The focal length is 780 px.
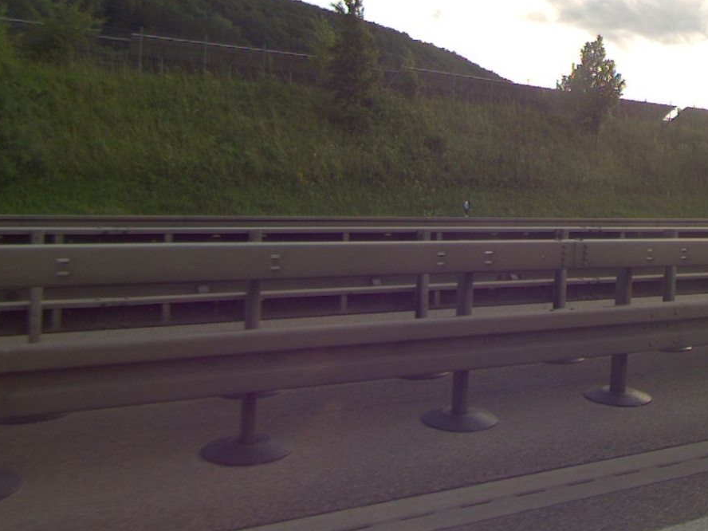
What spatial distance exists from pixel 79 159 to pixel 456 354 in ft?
83.4

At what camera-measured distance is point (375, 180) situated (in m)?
31.8

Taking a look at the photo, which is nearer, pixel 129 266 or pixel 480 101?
pixel 129 266

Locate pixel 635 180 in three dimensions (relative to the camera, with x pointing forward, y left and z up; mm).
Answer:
(39332, -14729, 4209)

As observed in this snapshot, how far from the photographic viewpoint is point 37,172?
89.0ft

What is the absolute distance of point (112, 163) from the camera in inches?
1114

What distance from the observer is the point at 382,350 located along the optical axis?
4.50 meters

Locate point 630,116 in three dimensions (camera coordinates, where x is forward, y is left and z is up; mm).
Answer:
(45838, -16919, 8744)

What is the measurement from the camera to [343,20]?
3446 centimetres

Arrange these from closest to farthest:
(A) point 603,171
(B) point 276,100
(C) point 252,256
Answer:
(C) point 252,256
(B) point 276,100
(A) point 603,171

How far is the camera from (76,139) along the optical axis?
2855cm

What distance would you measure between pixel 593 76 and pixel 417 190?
14676 mm

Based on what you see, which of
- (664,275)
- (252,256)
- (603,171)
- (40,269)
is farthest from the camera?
(603,171)

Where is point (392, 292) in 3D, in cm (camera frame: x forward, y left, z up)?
(658, -33, -21)

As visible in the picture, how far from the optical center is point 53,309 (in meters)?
5.75

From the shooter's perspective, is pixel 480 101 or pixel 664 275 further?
pixel 480 101

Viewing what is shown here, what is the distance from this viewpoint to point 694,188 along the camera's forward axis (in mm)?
41034

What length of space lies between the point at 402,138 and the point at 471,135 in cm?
404

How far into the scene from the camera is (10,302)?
5.50m

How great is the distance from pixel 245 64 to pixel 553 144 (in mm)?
15477

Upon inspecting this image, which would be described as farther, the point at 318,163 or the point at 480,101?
the point at 480,101

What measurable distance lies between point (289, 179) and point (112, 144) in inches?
234

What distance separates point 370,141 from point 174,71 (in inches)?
330
